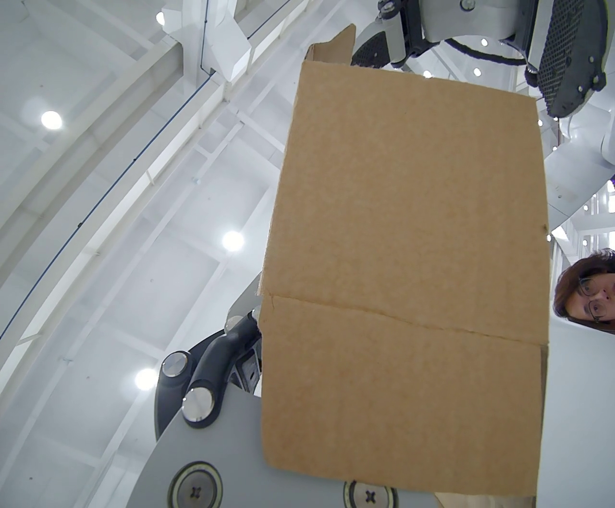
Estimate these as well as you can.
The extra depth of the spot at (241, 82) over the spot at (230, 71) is 0.45m.
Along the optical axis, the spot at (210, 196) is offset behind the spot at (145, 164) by 0.67m.
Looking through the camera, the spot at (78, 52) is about 2.34m away.
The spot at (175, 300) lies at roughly 3.12m from the camera.
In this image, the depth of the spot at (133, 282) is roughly 2.97m.
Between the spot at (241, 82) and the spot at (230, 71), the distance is 0.49m.
